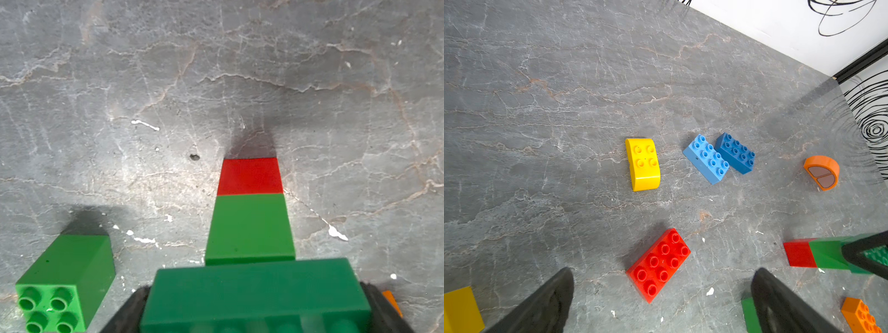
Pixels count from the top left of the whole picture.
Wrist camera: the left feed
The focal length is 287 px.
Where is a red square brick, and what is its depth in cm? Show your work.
Location: (249, 175)
Endpoints: (220, 178), (280, 175)
Size in pixels = sqrt((280 - 220)^2 + (178 - 175)^2) = 60 px
Actual size: about 3.2 cm
Distance = focal length * actual size / size in pixels = 287 * 3.2 / 60 = 15.3 cm
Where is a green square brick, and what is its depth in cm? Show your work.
Location: (249, 227)
Endpoints: (209, 231), (289, 226)
Size in pixels = sqrt((289 - 209)^2 + (231 - 226)^2) = 80 px
Actual size: about 3.2 cm
Distance = focal length * actual size / size in pixels = 287 * 3.2 / 80 = 11.5 cm
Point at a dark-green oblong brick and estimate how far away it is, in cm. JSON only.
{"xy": [255, 291], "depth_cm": 8.3}
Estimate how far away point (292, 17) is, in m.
0.146
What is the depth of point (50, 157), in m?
0.167
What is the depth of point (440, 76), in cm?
15.7
